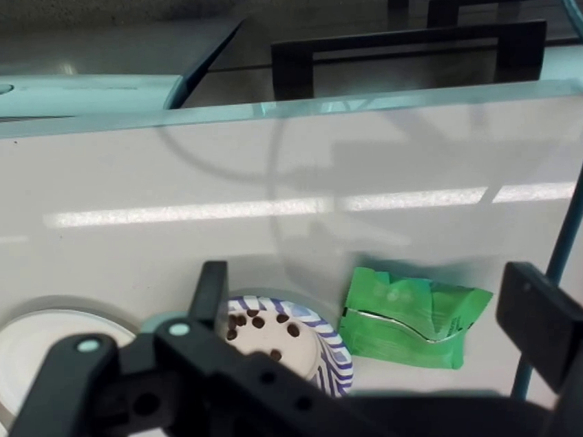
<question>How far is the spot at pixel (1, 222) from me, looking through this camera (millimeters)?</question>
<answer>about 357 mm</answer>
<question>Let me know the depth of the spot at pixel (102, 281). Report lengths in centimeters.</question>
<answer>about 37.9 cm</answer>
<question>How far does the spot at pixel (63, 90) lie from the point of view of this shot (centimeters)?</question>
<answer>about 40.4 cm</answer>
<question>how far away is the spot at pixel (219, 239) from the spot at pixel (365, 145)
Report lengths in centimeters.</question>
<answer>about 12.2 cm</answer>
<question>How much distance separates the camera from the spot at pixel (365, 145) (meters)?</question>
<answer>about 0.331 m</answer>
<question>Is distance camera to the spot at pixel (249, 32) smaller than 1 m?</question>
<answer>yes</answer>
